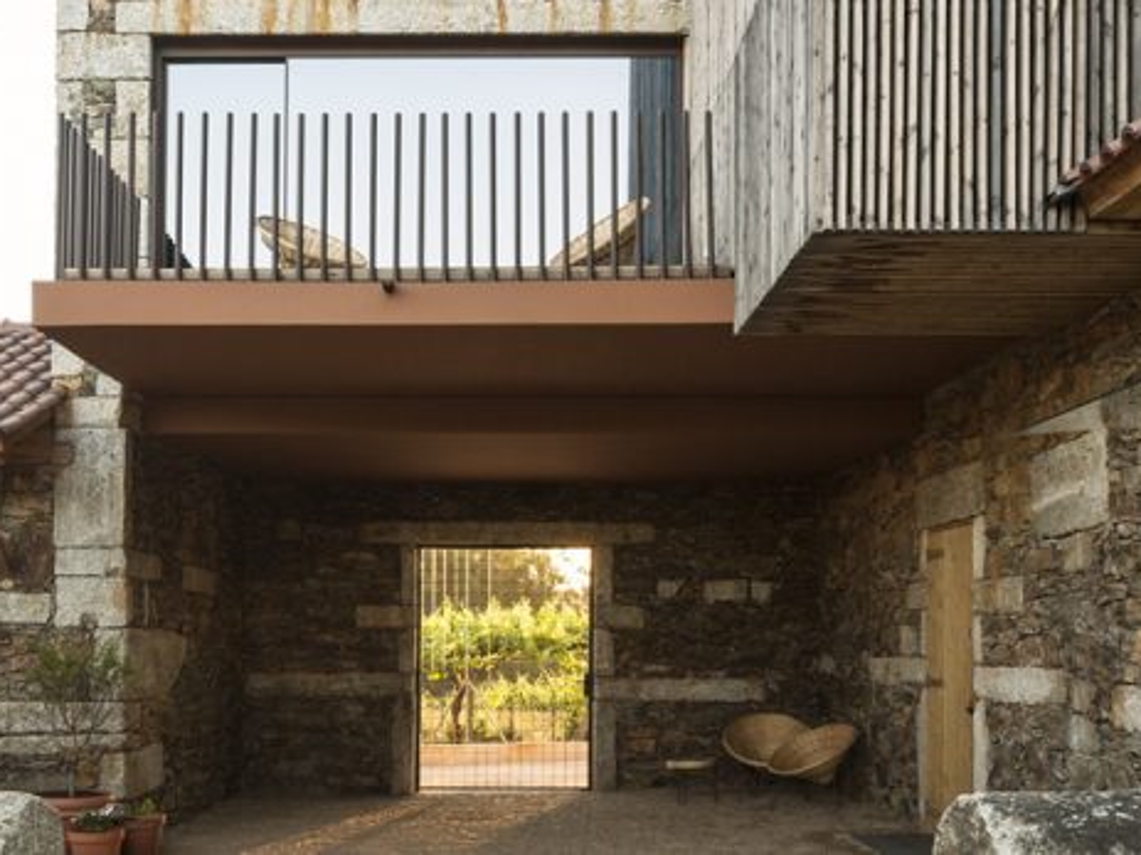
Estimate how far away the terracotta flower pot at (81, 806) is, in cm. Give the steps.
Edge pixels: (44, 803), (113, 799)
Real span ≈ 33.6 cm
Apparent span = sqrt((113 - 44)^2 + (803 - 799)^2) = 69 px
Focal length ≈ 1780 px
Distance = focal length * real span / apparent span = 1780 * 33.6 / 69 = 866.8 cm
